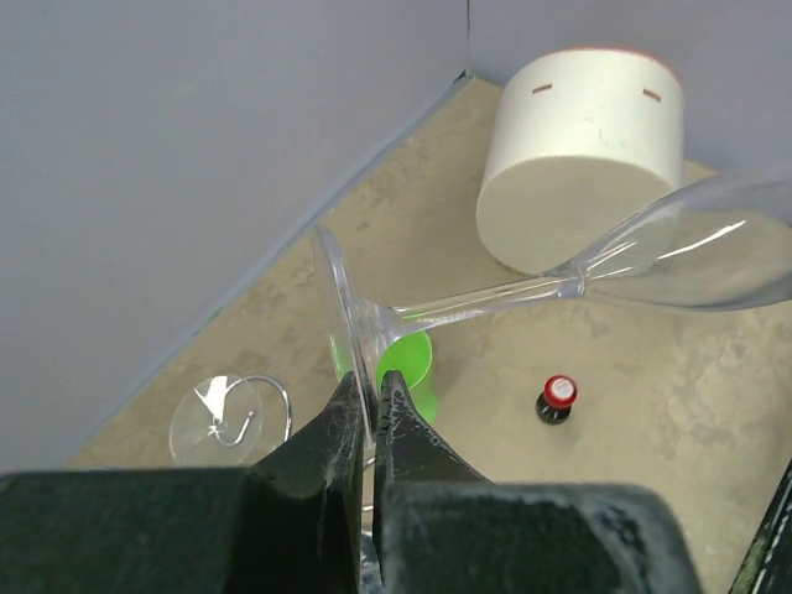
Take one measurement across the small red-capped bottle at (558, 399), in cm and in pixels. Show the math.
Actual size ≈ 3.4 cm
Opposite edges: (542, 392), (571, 406)
Size in the image = √((571 - 542)² + (406 - 392)²) = 32 px
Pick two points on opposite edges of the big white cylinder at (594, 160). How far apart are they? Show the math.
Actual size ≈ 20.3 cm
Opposite edges: (488, 160), (682, 160)
Size in the image = 682 - 488 = 194 px
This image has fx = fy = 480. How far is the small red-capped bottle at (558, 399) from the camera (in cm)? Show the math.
Distance = focal length · actual size / size in the image = 480 · 3.4 / 32 = 51.0 cm
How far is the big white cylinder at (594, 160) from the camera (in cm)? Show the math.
Distance = focal length · actual size / size in the image = 480 · 20.3 / 194 = 50.2 cm
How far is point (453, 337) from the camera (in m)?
0.663
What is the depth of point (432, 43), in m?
0.844
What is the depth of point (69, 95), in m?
0.462
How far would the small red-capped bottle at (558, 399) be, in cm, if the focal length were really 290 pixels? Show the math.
Distance = focal length · actual size / size in the image = 290 · 3.4 / 32 = 30.8 cm
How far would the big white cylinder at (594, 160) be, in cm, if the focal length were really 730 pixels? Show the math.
Distance = focal length · actual size / size in the image = 730 · 20.3 / 194 = 76.4 cm
